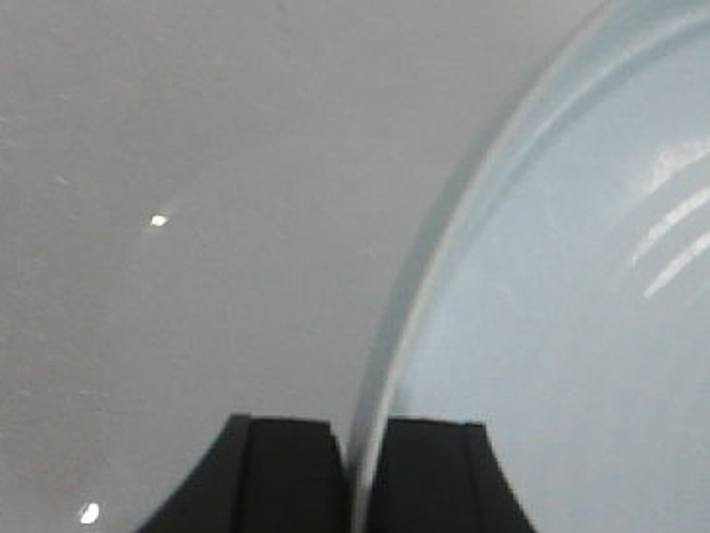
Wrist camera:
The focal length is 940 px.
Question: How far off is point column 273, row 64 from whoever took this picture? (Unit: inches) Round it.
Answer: About 9in from the camera.

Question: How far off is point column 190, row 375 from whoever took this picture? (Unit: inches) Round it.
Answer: About 8in from the camera.

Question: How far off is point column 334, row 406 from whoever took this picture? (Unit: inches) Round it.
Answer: About 9in from the camera.

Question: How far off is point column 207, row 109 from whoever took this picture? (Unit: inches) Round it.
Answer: About 8in from the camera.

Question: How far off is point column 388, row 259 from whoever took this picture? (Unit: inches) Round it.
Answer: About 9in from the camera.

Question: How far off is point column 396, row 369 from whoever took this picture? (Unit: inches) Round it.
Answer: About 5in from the camera.

